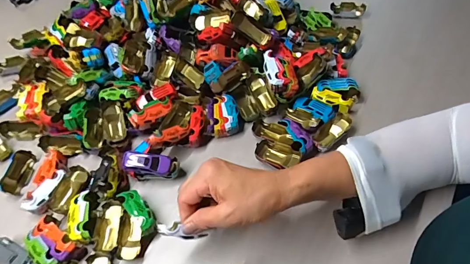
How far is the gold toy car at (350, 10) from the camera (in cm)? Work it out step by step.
Endpoints: (330, 9), (366, 9)
True size ~ 6.5 cm
Size in the image = 366 - 330 = 36 px
Focal length ~ 340 px
Distance = focal length * true size / size in the image = 340 * 6.5 / 36 = 61.4 cm
